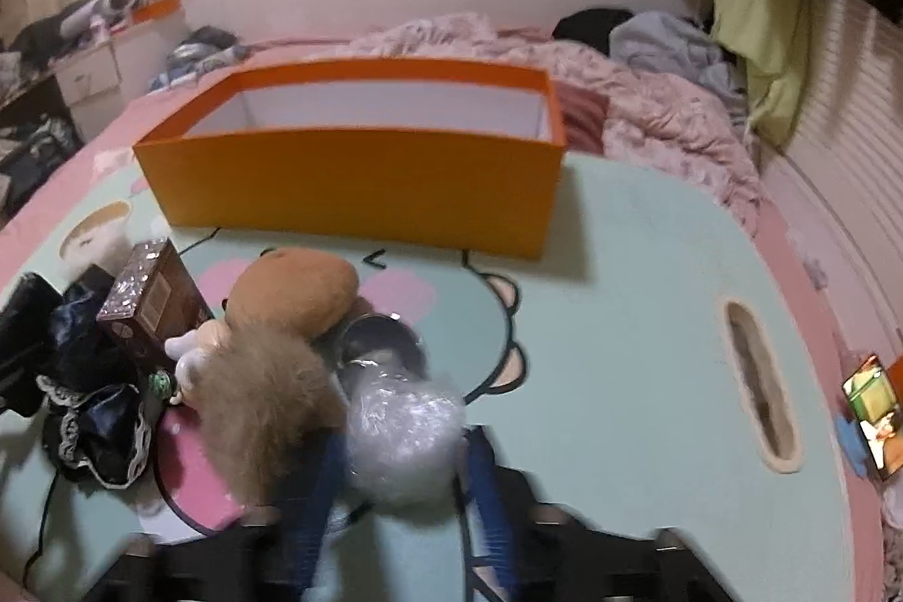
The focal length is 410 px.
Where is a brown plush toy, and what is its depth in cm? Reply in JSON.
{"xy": [291, 288], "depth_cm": 15.4}
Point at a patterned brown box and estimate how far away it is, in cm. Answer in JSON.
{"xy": [154, 301], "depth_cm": 12.5}
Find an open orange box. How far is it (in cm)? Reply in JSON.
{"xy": [357, 196], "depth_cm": 18.8}
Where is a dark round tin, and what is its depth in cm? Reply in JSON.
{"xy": [380, 341], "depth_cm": 14.6}
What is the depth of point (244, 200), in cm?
20.5
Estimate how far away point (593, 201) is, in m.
0.231
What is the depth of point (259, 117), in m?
0.283
